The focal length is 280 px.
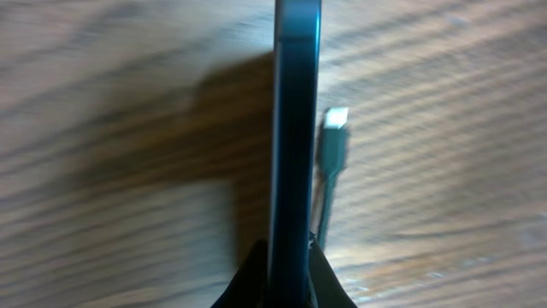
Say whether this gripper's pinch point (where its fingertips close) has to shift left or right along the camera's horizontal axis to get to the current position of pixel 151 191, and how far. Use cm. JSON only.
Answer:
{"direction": "left", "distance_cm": 5.1}

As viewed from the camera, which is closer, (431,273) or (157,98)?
(157,98)

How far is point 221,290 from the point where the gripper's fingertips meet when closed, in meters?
0.06

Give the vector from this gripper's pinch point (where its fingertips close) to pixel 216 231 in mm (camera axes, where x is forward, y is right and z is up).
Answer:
(32, -25, -1)

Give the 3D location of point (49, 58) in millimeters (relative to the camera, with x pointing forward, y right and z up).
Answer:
(103, -84, 36)

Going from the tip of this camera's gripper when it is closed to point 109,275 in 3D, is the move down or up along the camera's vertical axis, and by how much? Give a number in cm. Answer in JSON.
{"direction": "down", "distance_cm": 2.0}

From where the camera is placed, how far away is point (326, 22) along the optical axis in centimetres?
12.0

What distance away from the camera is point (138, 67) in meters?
0.11

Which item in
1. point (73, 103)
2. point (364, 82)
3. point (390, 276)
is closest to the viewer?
point (73, 103)

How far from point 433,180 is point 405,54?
0.215 feet

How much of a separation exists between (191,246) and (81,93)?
0.08 meters

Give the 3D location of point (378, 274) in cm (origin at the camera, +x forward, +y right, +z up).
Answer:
(14.8, 5.6, -6.4)

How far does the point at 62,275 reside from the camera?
118 millimetres

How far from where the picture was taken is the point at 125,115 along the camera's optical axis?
11.1 cm

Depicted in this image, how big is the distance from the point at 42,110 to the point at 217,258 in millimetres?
94

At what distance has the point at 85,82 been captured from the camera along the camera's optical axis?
0.350 ft

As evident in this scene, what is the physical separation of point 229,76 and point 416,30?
0.292 feet

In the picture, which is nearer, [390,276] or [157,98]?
[157,98]

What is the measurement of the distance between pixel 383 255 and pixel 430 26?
115 millimetres

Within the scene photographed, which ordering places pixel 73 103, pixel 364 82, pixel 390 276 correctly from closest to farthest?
pixel 73 103 → pixel 364 82 → pixel 390 276

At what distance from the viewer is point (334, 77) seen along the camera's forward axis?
12.4 cm

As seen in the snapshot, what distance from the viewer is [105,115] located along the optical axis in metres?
0.11

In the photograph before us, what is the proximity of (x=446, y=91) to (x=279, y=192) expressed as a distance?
124mm

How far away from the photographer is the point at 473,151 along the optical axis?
0.477ft

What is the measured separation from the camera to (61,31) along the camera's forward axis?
102mm

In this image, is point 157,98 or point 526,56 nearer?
point 157,98

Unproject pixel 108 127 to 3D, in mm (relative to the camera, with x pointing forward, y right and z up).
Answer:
(111, -66, 11)
